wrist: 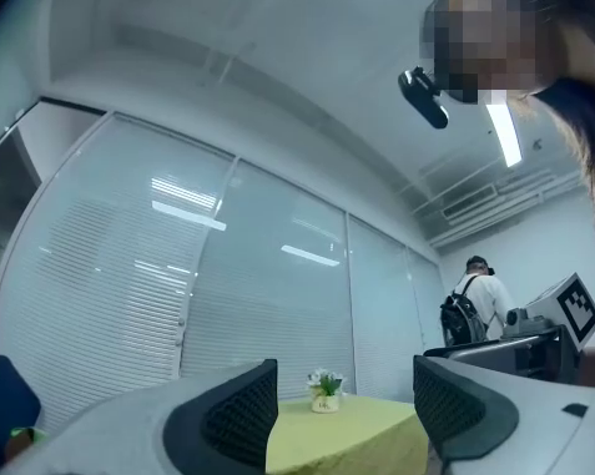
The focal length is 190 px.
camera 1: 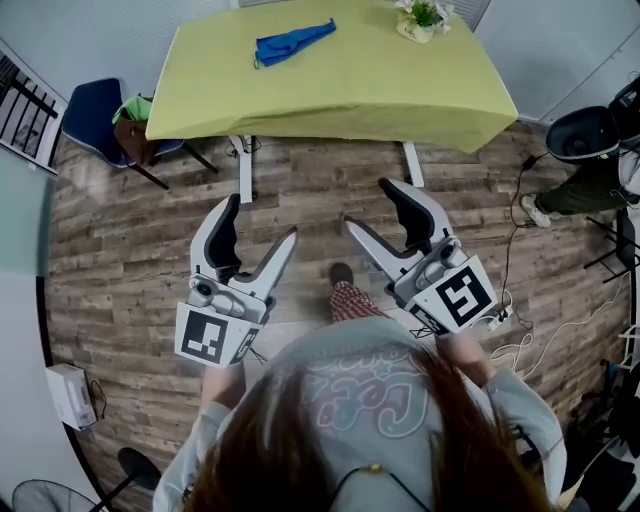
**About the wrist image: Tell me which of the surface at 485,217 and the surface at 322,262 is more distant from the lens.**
The surface at 485,217.

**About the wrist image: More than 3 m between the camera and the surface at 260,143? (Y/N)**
N.

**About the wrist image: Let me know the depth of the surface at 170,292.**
0.86 m.

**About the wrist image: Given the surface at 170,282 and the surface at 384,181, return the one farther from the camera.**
The surface at 384,181.

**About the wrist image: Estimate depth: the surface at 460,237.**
2.32 m.

